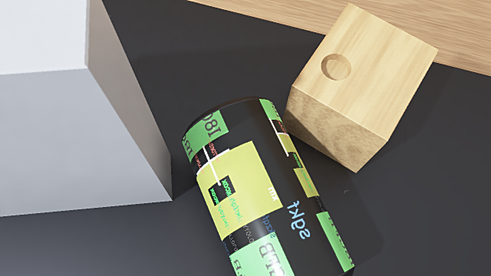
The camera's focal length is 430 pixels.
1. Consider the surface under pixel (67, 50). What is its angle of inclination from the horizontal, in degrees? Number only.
0
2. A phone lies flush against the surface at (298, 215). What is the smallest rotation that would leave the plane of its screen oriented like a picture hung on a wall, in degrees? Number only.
73
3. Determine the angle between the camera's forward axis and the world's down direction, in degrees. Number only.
20
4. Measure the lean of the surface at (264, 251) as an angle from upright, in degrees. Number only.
63
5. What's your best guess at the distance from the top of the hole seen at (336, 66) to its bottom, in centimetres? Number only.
0.7
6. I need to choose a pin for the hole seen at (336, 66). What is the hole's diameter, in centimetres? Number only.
1.9
